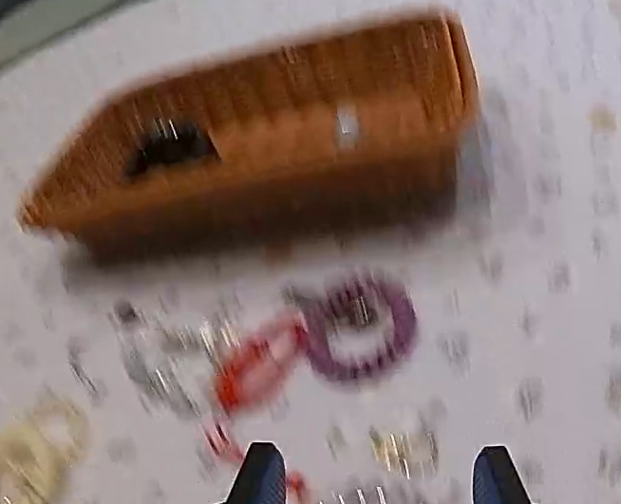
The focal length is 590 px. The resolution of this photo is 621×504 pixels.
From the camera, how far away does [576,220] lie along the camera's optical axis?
0.898ft

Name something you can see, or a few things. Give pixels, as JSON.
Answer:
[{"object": "purple coil ring", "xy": [363, 329]}]

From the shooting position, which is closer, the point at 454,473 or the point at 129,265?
the point at 454,473

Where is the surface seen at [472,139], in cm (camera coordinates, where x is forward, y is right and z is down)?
(35.8, 10.2, -7.4)

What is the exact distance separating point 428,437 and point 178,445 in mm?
109

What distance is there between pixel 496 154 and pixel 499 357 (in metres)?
0.158

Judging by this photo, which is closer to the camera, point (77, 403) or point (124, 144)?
point (77, 403)

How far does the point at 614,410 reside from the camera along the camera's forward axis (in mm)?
188

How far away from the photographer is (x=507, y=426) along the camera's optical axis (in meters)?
0.200

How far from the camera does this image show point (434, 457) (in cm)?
20.0

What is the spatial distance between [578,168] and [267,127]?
0.233 metres

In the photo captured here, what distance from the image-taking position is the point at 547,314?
9.25 inches

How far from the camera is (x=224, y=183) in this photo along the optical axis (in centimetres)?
28.8

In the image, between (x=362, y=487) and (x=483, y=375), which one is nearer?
(x=362, y=487)

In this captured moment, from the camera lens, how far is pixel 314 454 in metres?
0.219

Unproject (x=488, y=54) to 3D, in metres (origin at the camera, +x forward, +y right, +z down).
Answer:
(0.455, 0.145, -0.169)

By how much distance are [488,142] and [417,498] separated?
23.7 cm

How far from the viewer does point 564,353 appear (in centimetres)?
21.6
